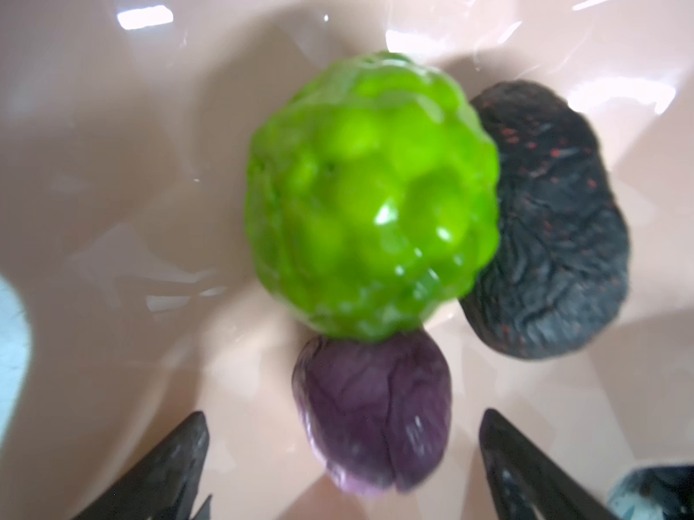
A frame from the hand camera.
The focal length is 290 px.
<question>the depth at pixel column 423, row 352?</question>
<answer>About 9.1 cm</answer>
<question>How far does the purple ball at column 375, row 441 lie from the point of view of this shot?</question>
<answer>About 8.1 cm</answer>
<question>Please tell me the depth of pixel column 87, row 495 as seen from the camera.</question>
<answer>About 7.8 cm</answer>
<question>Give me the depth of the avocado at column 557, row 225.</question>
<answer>About 8.4 cm</answer>
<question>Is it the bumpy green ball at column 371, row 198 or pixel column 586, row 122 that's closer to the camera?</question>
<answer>The bumpy green ball at column 371, row 198</answer>
